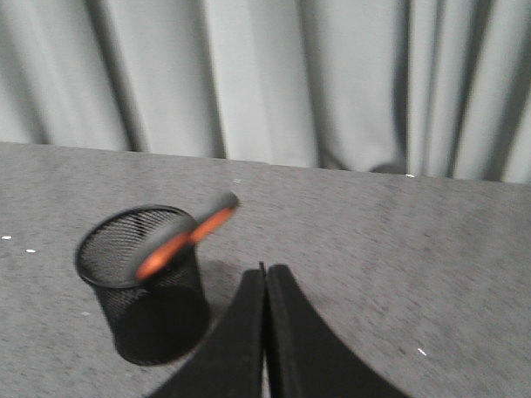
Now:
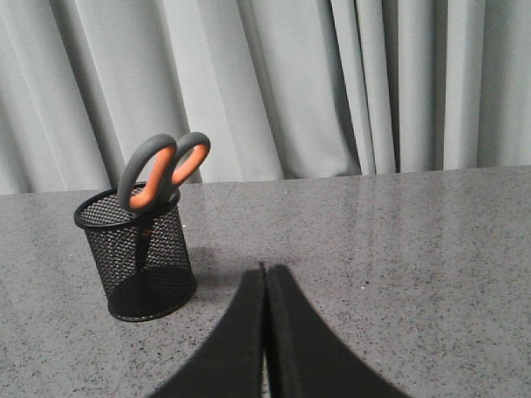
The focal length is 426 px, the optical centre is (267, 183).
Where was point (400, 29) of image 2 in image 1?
[489, 10]
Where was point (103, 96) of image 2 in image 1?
[119, 50]
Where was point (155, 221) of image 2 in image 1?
[169, 278]
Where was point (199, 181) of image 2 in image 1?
[224, 157]
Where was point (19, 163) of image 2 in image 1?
[31, 111]
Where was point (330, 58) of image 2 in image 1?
[392, 34]
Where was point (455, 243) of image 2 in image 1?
[513, 308]
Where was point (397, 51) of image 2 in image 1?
[478, 35]
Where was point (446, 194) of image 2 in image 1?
[507, 223]
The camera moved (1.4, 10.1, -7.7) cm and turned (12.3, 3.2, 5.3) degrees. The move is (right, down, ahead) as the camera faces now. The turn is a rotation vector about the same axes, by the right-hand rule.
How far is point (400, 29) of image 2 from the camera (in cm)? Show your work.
In image 1: (489, 10)
Lens distortion: small
Without the rotation = (489, 10) rotated by (-12.3, -3.2, -5.3) degrees = (436, 96)
Parallax in y = 96 − 29 = 67 px
Pixels from centre = 96 − 183 = -87 px
Depth = (focal length × move down − pixels from centre × move ahead) / parallax = (426 × 10.1 − (-87) × (-7.7)) / 67 = (4302.6 − 669.9) / 67 = 3632.7 / 67 = 54.2 cm
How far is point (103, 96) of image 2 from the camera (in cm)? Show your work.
In image 1: (119, 50)
Lens distortion: small
Without the rotation = (119, 50) rotated by (-12.3, -3.2, -5.3) degrees = (91, 158)
Parallax in y = 158 − 96 = 62 px
Pixels from centre = 158 − 183 = -25 px
Depth = (focal length × move down − pixels from centre × move ahead) / parallax = (426 × 10.1 − (-25) × (-7.7)) / 62 = (4302.6 − 192.5) / 62 = 4110.1 / 62 = 66.3 cm
